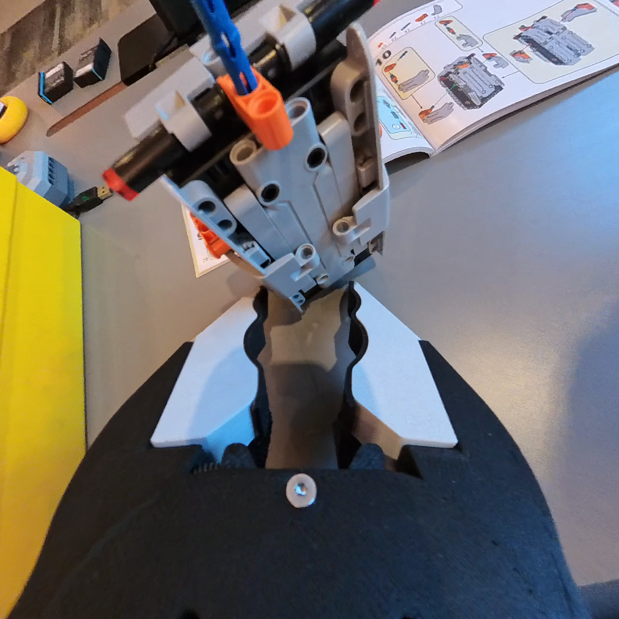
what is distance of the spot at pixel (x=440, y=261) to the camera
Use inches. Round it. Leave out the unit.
6

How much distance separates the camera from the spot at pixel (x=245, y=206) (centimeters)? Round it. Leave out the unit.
7

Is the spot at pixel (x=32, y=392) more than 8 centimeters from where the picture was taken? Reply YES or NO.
YES

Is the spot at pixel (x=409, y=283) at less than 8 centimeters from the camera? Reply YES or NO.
NO

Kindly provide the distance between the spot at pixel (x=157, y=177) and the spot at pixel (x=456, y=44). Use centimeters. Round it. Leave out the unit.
23

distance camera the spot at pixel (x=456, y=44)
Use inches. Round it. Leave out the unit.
7

